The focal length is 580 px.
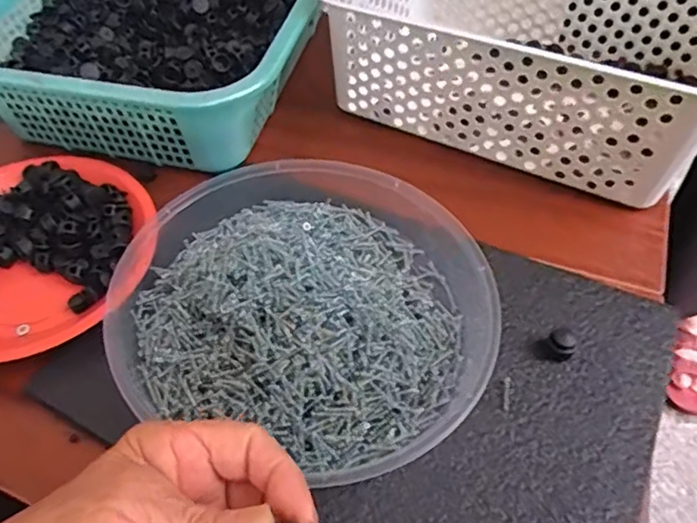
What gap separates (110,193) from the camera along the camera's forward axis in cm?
43.5

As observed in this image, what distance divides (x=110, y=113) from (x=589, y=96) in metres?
0.344

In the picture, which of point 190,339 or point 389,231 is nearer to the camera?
point 190,339

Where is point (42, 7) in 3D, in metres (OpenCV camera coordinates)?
(-0.298, -0.247, 0.523)

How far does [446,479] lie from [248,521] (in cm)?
15.4

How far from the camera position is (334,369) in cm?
33.5

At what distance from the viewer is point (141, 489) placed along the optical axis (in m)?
0.205

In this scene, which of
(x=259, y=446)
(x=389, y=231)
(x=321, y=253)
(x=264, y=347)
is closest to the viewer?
(x=259, y=446)

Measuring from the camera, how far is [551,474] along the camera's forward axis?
1.105 ft

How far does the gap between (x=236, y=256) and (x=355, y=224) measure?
0.108 metres

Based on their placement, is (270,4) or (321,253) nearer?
(321,253)

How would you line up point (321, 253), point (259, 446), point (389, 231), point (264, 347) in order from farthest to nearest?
point (389, 231)
point (321, 253)
point (264, 347)
point (259, 446)

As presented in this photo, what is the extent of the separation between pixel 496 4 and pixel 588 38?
89 mm

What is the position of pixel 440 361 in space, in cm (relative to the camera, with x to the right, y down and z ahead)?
(5.2, 6.0, 36.5)

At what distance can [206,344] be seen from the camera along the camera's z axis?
1.139ft

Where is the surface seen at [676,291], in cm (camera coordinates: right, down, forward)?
(43.3, 4.0, 86.9)

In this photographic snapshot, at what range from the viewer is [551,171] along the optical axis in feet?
1.567

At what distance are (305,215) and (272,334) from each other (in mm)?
118

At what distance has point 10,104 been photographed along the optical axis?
1.481ft

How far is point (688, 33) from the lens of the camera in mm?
539

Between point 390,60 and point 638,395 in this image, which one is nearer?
point 638,395

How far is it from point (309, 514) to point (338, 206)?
26.8 centimetres

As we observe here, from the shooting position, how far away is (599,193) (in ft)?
1.548
